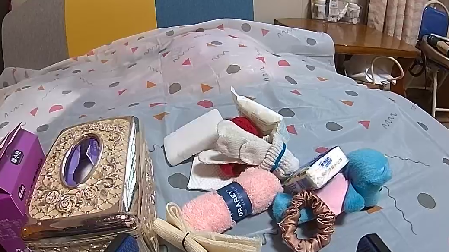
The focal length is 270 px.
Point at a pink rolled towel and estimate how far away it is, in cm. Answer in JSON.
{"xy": [236, 200], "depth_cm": 28.6}
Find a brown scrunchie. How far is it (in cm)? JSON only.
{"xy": [307, 228], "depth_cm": 29.2}
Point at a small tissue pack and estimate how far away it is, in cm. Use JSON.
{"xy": [318, 172], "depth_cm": 27.3}
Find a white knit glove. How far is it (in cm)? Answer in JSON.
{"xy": [253, 150], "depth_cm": 33.2}
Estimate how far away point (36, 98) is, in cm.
52.4
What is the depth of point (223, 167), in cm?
35.3
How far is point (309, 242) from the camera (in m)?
0.26
